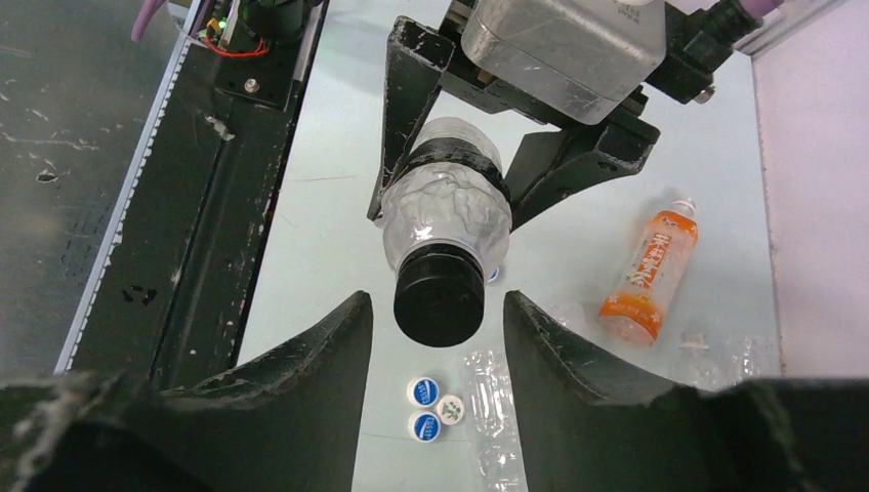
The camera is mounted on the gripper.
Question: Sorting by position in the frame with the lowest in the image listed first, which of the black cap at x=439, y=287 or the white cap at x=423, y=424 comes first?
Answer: the white cap

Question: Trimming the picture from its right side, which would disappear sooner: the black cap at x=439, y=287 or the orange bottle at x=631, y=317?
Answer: the orange bottle

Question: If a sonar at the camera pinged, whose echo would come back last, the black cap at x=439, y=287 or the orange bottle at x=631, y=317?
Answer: the orange bottle

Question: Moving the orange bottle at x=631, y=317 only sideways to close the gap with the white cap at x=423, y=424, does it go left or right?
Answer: left

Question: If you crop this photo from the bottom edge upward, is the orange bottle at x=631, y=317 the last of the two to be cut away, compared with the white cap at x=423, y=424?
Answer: yes

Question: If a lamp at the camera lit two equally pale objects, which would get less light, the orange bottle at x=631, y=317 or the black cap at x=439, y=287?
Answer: the orange bottle

